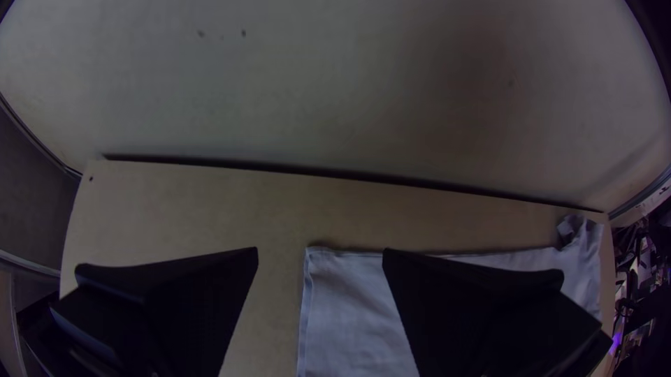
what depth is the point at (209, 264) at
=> 0.064 m
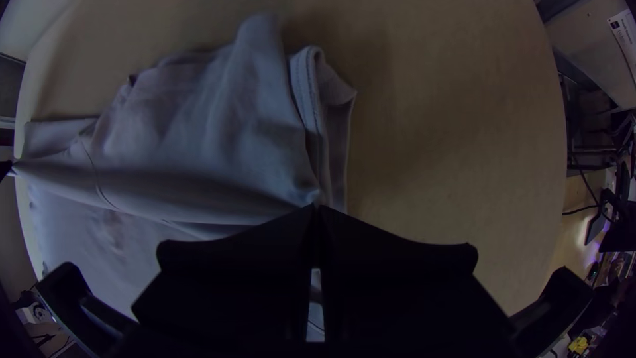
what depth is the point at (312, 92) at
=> 0.114 m
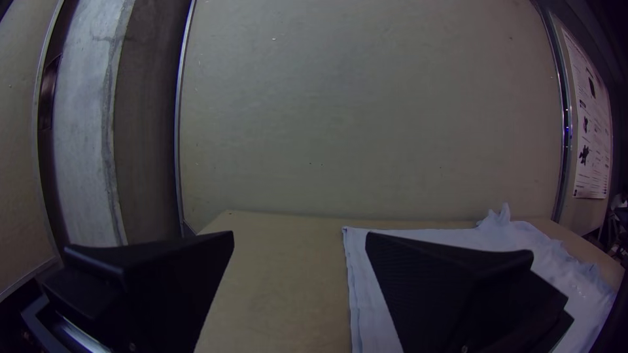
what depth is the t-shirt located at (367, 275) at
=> 0.305 m
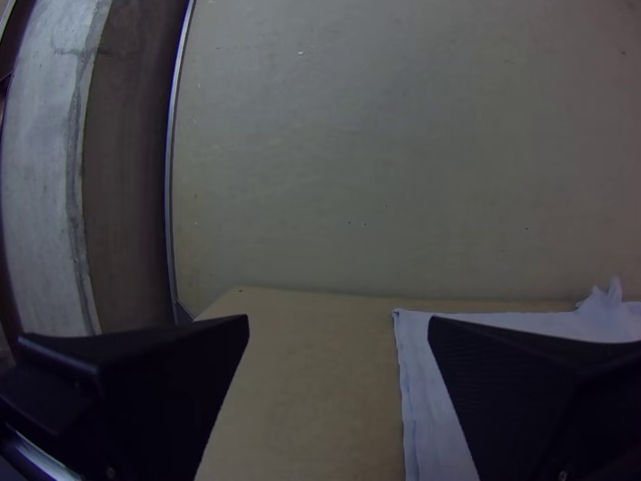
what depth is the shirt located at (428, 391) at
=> 0.269 m
